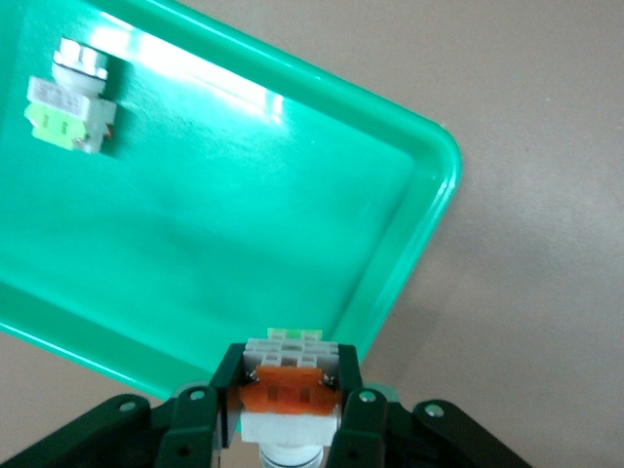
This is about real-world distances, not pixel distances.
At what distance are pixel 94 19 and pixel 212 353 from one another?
242 millimetres

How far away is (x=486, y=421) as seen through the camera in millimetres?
295

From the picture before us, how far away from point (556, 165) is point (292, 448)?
232 mm

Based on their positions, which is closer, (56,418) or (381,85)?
(381,85)

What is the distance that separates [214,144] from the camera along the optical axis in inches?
9.90

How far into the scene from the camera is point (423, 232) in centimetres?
23.3

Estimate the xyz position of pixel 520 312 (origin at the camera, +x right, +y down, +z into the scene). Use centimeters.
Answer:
(14.8, 5.4, 27.1)

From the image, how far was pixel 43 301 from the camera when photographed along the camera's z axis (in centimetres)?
28.8

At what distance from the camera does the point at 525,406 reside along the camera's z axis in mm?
289

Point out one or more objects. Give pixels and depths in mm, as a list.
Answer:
- orange-faced button (290, 387): 133 mm

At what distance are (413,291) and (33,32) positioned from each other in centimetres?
30.5

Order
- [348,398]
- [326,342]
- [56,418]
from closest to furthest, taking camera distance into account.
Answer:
[348,398], [326,342], [56,418]

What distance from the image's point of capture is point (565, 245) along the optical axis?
0.841ft

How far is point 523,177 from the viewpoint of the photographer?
0.247 meters

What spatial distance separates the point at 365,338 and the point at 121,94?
0.229m

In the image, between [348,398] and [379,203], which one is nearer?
[348,398]

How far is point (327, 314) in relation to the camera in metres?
0.277

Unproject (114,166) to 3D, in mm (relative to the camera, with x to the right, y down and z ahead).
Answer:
(-139, -50, 259)
